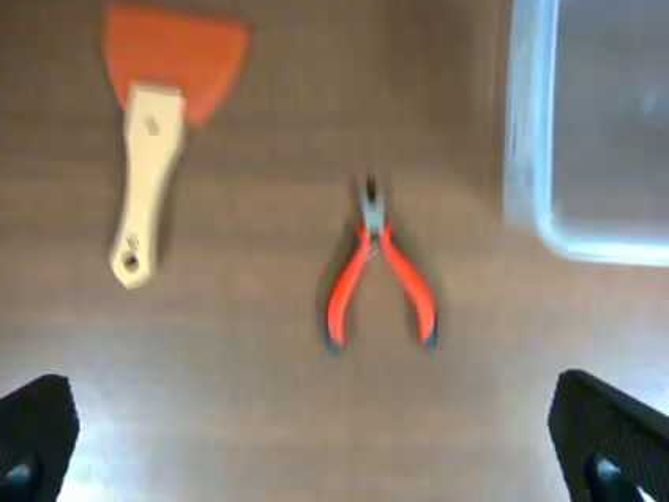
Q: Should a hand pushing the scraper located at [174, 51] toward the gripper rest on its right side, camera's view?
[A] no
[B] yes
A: A
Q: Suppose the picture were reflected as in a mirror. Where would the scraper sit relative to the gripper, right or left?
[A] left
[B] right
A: B
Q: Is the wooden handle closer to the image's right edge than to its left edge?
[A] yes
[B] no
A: B
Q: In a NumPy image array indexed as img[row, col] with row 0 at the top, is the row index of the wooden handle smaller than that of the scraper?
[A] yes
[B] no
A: B
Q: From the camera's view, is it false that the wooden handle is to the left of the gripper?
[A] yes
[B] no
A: B
